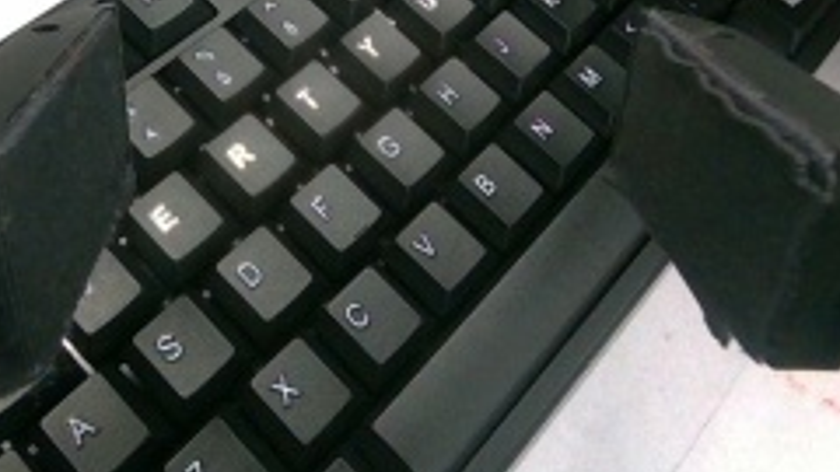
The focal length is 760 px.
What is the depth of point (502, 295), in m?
0.144
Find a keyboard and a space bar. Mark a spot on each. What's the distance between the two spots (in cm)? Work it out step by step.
Keyboard: at (379, 260), depth ≈ 14.7 cm
Space bar: at (439, 417), depth ≈ 13.2 cm
Offset in the image plane ≈ 2.7 cm
Depth offset = 14.7 - 13.2 = 1.5 cm
Straight-line distance = √(offset in the image plane² + depth offset²) = √(2.7² + 1.5²) = 3.1 cm
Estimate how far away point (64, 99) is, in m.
0.090
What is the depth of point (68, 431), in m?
0.122
